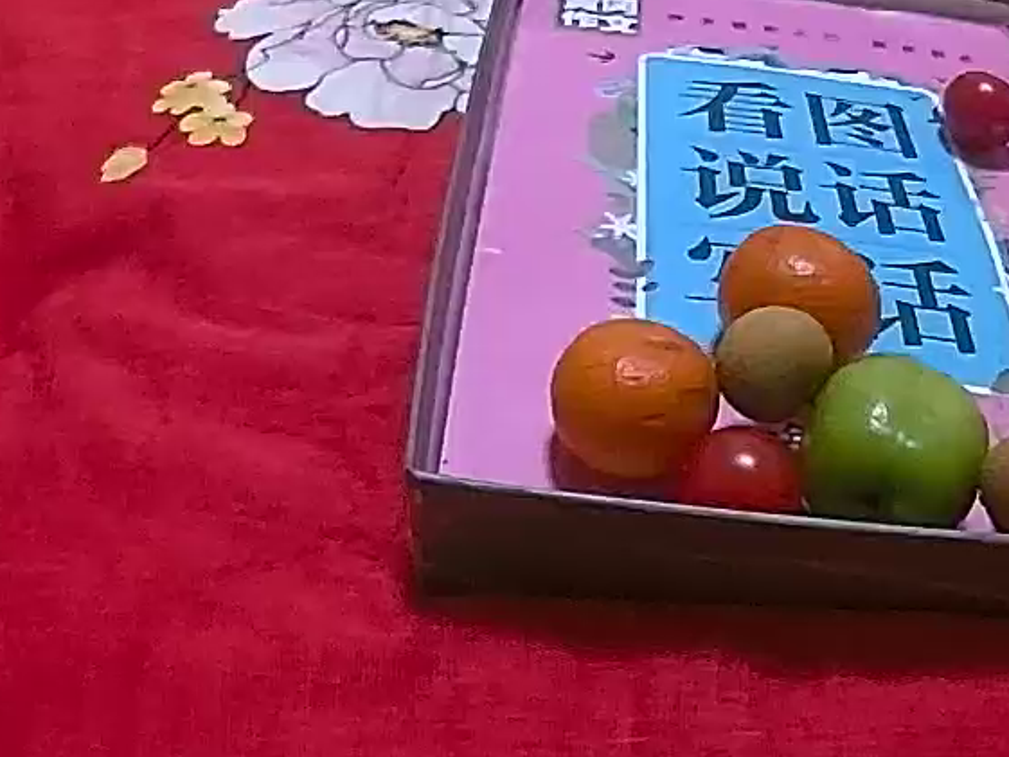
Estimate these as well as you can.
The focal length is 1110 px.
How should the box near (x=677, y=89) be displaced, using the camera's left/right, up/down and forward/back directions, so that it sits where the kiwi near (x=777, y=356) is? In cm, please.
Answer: right: 2.3 cm, down: 12.1 cm, back: 12.7 cm
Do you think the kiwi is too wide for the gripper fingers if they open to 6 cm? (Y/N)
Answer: N
